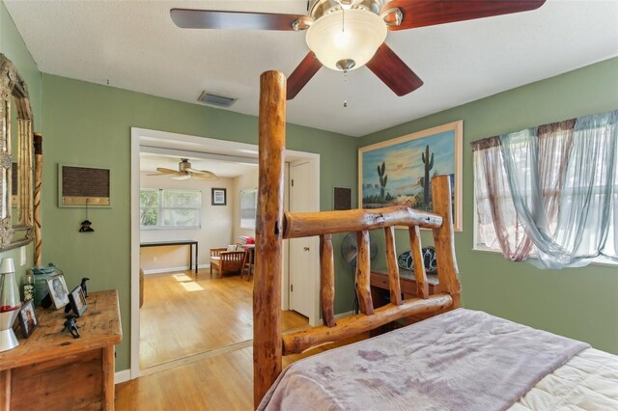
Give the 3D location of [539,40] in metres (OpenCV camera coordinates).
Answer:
(1.38, -1.00, 1.70)

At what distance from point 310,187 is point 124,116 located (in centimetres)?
203

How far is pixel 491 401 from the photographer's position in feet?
2.68

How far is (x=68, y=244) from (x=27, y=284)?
57cm

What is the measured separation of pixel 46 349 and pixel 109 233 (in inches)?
48.7

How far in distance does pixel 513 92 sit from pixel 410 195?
4.19ft

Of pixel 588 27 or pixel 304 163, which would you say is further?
pixel 304 163

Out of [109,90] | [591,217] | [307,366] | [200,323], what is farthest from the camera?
[200,323]

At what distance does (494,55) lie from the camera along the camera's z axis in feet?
6.12

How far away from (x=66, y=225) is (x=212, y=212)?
16.4 feet

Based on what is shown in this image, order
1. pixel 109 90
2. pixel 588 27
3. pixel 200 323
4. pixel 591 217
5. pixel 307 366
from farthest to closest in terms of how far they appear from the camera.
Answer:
pixel 200 323 → pixel 109 90 → pixel 591 217 → pixel 588 27 → pixel 307 366

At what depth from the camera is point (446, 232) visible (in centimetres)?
166

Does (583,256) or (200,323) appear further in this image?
(200,323)

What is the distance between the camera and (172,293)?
465 cm

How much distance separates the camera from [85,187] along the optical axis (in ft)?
7.20

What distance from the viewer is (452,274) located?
1.64 metres

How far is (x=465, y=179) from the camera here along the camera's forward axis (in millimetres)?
2656

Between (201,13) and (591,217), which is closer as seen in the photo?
(201,13)

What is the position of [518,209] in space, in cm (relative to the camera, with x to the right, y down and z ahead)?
(166, 3, 224)

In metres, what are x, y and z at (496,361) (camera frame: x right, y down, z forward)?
(0.69, 0.57, 1.03)

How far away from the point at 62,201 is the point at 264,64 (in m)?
1.82

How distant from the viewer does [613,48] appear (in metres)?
1.78

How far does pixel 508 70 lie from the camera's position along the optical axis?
6.73 feet
